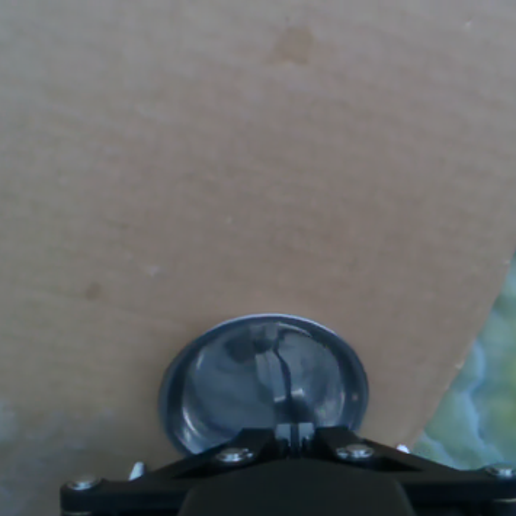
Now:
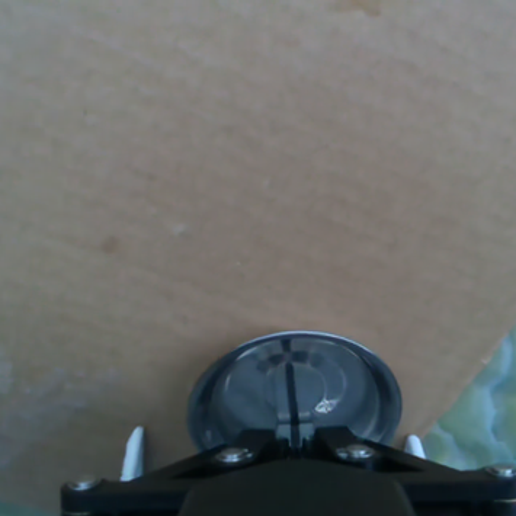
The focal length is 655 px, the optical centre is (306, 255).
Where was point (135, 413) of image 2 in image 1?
[133, 449]
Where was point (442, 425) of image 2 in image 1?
[429, 433]
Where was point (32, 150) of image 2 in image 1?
[13, 213]
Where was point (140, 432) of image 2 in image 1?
[139, 466]
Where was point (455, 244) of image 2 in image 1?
[410, 259]
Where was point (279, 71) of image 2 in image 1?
[226, 120]
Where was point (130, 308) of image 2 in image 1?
[117, 349]
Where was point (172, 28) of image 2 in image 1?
[125, 92]
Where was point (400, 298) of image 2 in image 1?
[367, 314]
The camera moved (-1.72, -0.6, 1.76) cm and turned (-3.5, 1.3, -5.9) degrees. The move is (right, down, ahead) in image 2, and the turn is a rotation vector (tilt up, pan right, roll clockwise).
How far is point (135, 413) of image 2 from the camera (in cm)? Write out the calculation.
Same point in image 1: (133, 449)
Lens distortion: small
With the camera's turn undone = (133, 449) rotated by (3.5, -1.3, 5.9) degrees = (103, 388)
Shift in x = 103 - 135 = -32 px
Pixels from centre = 103 - 306 = -203 px
Depth = (focal length · move right - pixels from centre · move ahead) / shift = (655 · (-1.72) - (-203) · 1.76) / (-32) = (-1126.6 - (-357.28)) / (-32) = -769.32 / (-32) = 24.0 cm
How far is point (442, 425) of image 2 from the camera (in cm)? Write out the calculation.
Same point in image 1: (429, 433)
Lens distortion: small
With the camera's turn undone = (429, 433) rotated by (3.5, -1.3, 5.9) degrees = (395, 401)
Shift in x = 395 - 442 = -47 px
Pixels from centre = 395 - 306 = 89 px
Depth = (focal length · move right - pixels from centre · move ahead) / shift = (655 · (-1.72) - 89 · 1.76) / (-47) = (-1126.6 - 156.64) / (-47) = -1283.24 / (-47) = 27.3 cm
